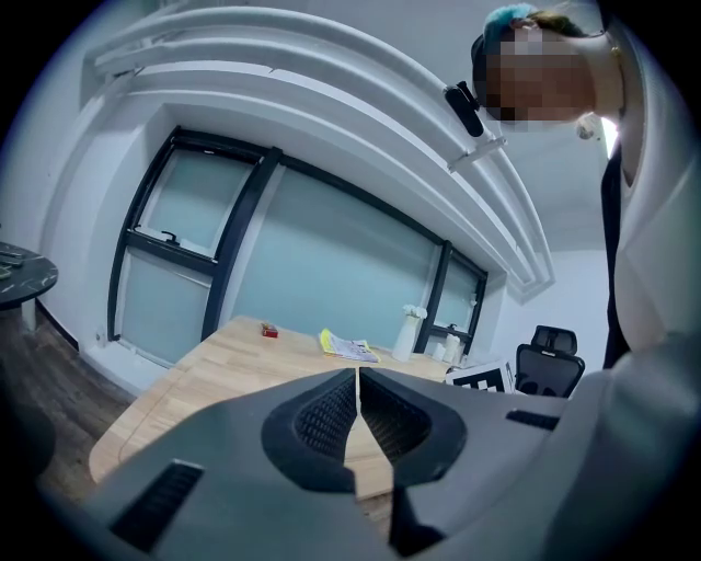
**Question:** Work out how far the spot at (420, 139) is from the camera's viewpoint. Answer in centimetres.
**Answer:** about 81.1 cm

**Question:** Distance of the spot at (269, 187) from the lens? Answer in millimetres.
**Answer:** about 967 mm

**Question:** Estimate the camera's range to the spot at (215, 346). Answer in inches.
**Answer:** about 13.9 in

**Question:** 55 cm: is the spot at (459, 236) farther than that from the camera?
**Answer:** yes

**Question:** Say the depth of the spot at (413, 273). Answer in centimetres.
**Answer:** about 142.7 cm

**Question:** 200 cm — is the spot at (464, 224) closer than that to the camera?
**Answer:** yes

